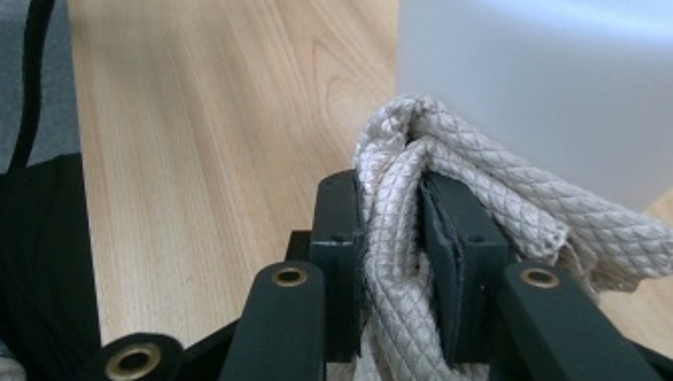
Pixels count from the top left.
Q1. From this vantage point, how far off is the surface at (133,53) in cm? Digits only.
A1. 24.5

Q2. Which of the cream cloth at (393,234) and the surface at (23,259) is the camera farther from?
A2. surface at (23,259)

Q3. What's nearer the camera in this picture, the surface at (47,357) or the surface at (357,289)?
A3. surface at (357,289)

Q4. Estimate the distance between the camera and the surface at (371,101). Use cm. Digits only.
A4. 21.1

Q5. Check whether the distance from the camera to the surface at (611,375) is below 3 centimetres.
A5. No

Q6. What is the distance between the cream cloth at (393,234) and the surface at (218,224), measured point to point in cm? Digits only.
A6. 11.7

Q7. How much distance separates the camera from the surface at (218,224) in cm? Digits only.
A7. 18.8

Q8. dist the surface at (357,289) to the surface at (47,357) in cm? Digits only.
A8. 23.5

